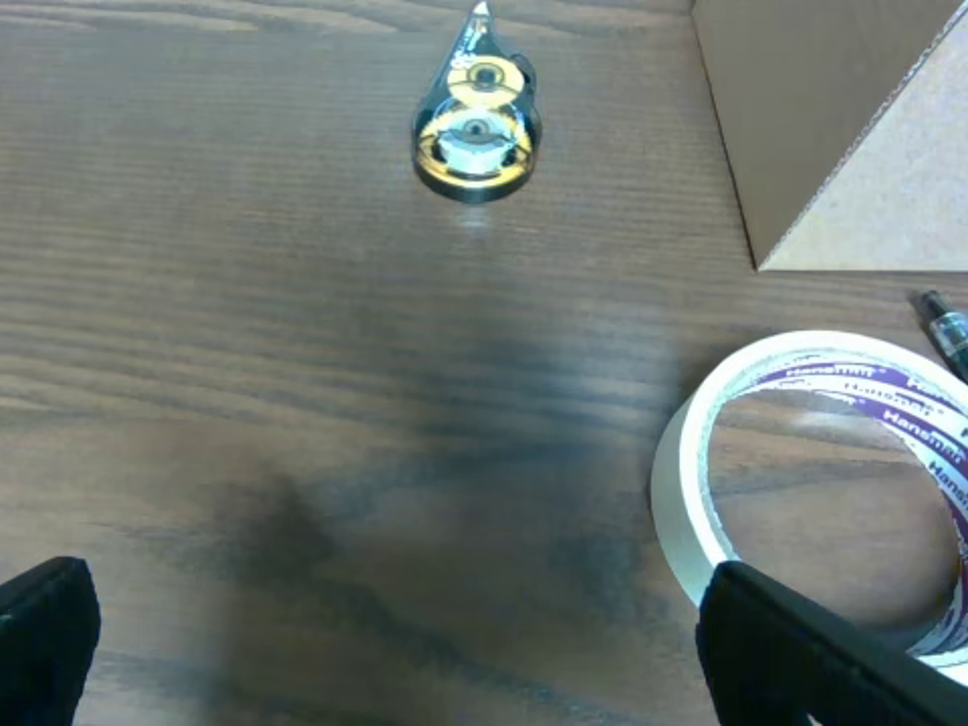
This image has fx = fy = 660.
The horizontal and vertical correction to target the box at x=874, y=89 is 4.6 in right and 2.5 in up.
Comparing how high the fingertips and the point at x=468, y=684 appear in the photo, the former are higher.
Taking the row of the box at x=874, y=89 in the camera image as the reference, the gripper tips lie below it.
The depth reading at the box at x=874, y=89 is 6.2 in.
